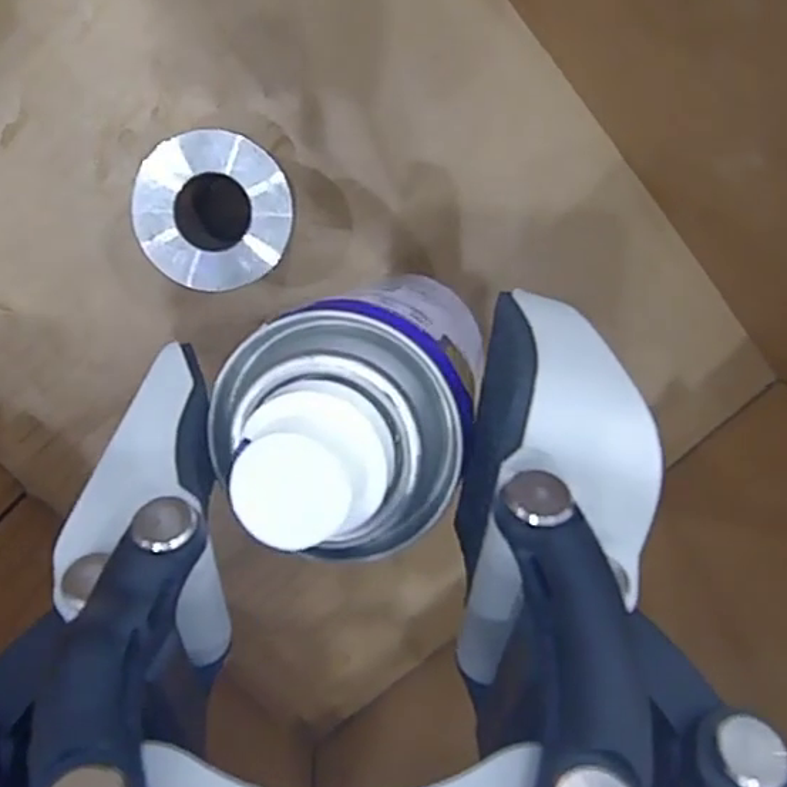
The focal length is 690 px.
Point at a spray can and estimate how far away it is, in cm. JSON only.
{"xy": [345, 404], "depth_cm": 9.8}
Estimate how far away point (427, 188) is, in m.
0.22
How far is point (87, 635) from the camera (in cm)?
7.3
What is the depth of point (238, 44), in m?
0.20
